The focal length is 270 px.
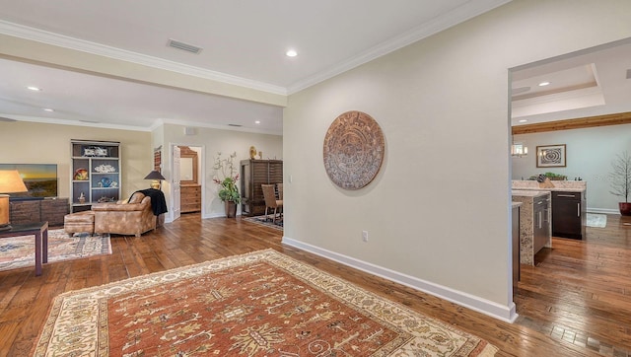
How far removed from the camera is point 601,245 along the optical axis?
13.9ft

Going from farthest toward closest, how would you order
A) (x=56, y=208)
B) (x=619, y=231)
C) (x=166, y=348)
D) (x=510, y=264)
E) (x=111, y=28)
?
(x=56, y=208)
(x=619, y=231)
(x=111, y=28)
(x=510, y=264)
(x=166, y=348)

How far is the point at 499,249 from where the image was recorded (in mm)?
2199

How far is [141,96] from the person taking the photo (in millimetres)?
4723

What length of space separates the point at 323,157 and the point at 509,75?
7.35ft

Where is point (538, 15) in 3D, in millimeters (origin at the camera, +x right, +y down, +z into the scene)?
(1660, -1213, 1985)

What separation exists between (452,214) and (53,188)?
29.5 feet

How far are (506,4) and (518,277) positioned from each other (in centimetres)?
252

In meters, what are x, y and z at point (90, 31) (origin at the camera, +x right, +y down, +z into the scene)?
(-2.23, -1.46, 2.65)

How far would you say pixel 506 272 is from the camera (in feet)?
7.12

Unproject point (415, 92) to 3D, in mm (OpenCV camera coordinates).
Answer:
(1031, -888, 2750)

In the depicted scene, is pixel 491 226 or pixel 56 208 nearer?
pixel 491 226

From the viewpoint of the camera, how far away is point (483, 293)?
2.29 metres

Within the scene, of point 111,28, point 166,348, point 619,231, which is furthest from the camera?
point 619,231

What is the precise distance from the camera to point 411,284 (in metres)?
2.79

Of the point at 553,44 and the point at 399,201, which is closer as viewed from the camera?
the point at 553,44

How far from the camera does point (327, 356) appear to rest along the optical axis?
1.72 m

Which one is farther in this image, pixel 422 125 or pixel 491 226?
pixel 422 125

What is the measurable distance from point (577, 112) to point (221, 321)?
7.07 metres

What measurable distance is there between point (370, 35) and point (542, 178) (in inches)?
216

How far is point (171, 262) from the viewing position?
361cm

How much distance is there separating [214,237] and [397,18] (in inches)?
180

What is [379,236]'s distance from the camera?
3131 millimetres
